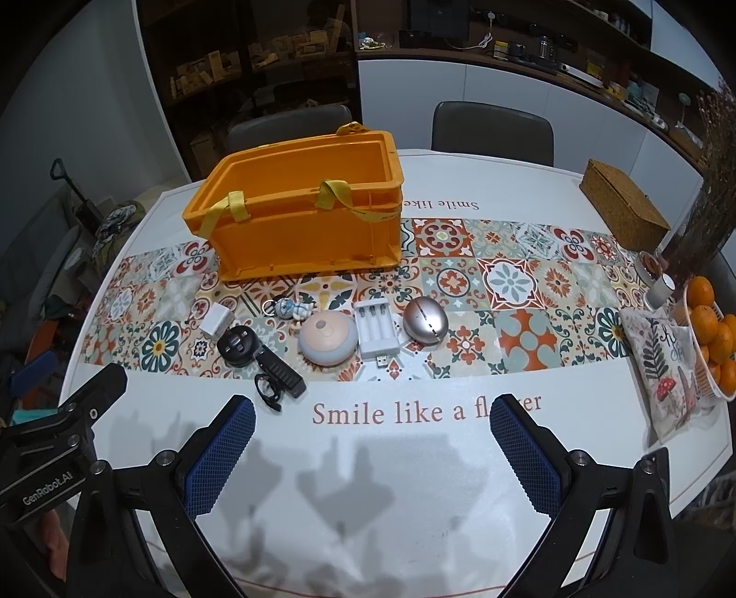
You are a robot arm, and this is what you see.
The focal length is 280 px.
- Please determine how far apart the surface at x=270, y=86 and the surface at x=234, y=174 are.
- 1242 mm
- Tell me the distance between the camera and the surface at x=395, y=534.
- 232 mm
- How far does the surface at x=427, y=208 lie from the point of view of this shot?
- 503 mm
- How far from the camera would you say the surface at x=234, y=174 is?
- 419 mm
- If I'm looking through this camera, how far away is the surface at x=358, y=108?
- 868 mm
- Determine whether the surface at x=473, y=205 is positioned farther from the camera than the surface at x=198, y=203. Yes or no?
- Yes
- What is the true 3D distance from the surface at x=358, y=108 to the surface at x=473, y=205?
- 726 mm
